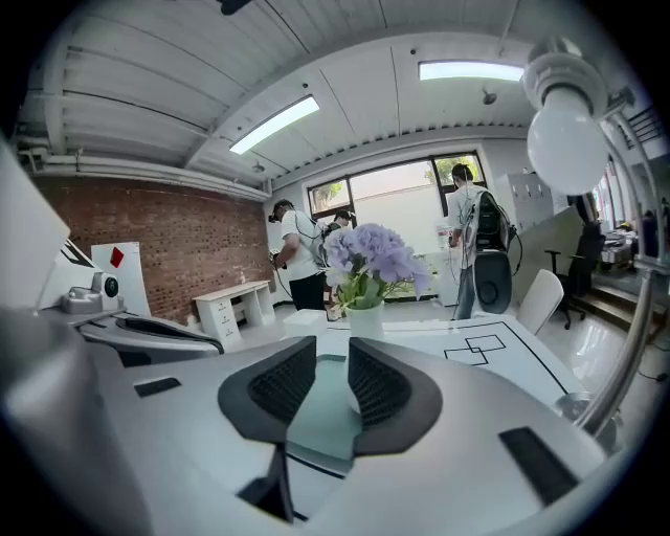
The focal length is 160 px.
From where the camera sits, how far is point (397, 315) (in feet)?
7.339

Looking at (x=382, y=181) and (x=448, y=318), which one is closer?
(x=448, y=318)

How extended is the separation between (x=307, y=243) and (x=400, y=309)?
6.434 feet

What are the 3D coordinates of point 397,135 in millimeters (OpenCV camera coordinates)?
(1067, -2191, 2135)

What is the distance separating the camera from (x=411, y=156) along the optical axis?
235.5cm

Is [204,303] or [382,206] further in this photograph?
[382,206]

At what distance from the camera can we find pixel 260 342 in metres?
1.943

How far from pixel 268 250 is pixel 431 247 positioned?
3.386 meters

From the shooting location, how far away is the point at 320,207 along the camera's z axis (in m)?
3.205

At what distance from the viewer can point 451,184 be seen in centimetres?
227.5

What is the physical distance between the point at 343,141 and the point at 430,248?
2390mm

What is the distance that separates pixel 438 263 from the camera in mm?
2059

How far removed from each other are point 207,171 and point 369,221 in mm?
3092

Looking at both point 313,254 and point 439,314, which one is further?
point 439,314

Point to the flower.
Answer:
[373, 257]

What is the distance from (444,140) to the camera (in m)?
1.957

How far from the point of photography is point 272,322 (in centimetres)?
259.9

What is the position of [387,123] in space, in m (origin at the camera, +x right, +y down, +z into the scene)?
(0.804, -2.132, 1.835)
